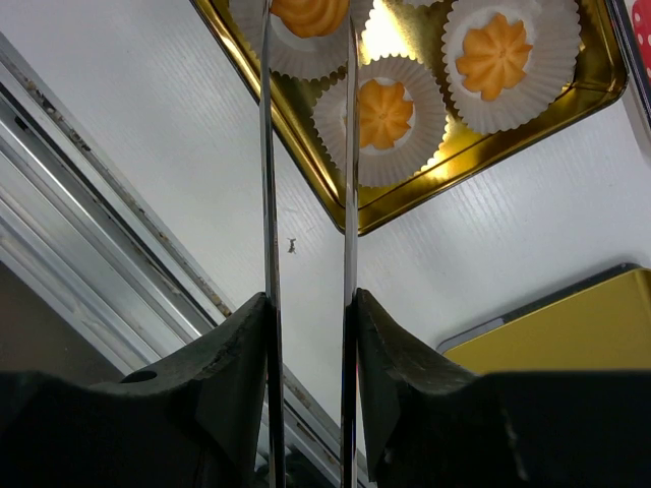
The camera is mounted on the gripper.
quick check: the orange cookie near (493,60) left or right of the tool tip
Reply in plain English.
For alignment with the orange cookie near (493,60), the direction of travel is right.
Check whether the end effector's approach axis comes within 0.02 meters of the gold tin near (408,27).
no
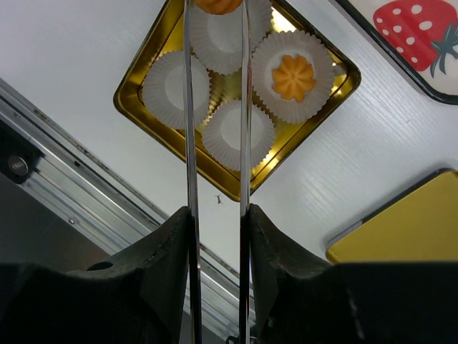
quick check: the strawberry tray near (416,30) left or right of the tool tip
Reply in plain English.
For alignment with the strawberry tray, the direction of travel is right.
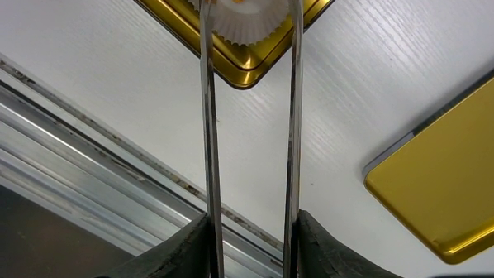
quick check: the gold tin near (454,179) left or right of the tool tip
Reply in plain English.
For alignment with the gold tin near (454,179), the direction of travel is right.
